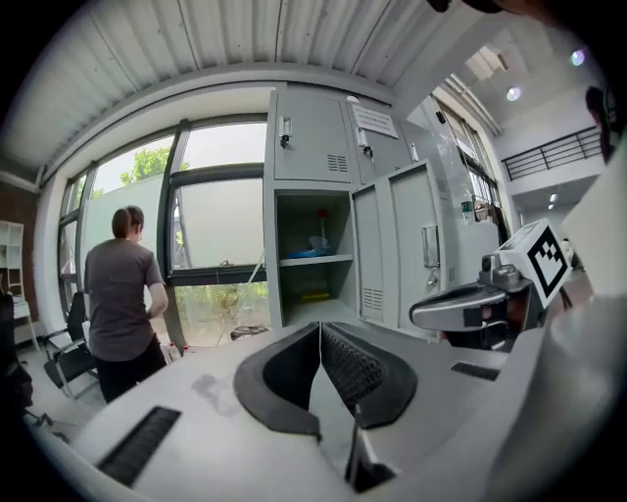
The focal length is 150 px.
Estimate the camera's range to pixel (222, 335).
[1] 72.2 inches [2] 39.9 inches [3] 22.1 inches [4] 130.6 inches
-> 2
What's the depth of pixel (215, 191) in this frame?
[1] 20.2 inches [2] 42.2 inches
-> 2
Check whether pixel (422, 209) lies at a greater depth than pixel (428, 149).
[1] Yes [2] No
-> 2
Pick the nearer of pixel (376, 248) and pixel (247, 216).
[1] pixel (376, 248) [2] pixel (247, 216)
-> 1
Depth to pixel (253, 208), please.
[1] 22.9 inches [2] 45.3 inches
-> 2
Please determine how far apart pixel (247, 216) and pixel (222, 335) are.
[1] 40.4 inches [2] 65.0 inches
-> 1
